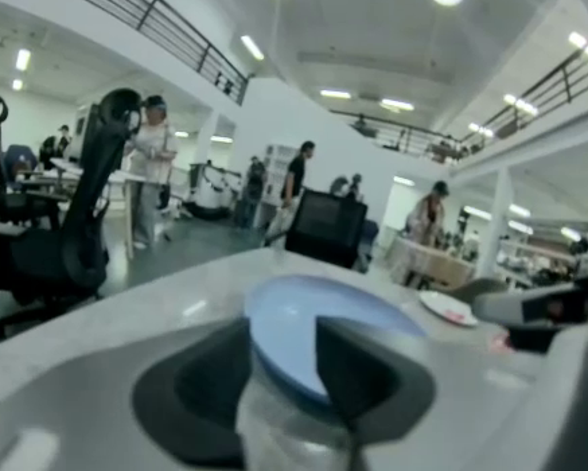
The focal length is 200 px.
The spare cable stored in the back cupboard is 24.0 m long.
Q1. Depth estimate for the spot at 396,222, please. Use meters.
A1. 5.39 m

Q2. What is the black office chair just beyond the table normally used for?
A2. Sitting on

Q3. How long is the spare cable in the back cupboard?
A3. 24.0 m

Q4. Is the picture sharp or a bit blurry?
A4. The picture is a bit blurry and soft, with little fine detail.

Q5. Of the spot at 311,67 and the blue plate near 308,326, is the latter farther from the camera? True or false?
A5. False

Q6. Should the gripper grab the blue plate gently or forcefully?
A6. Gently

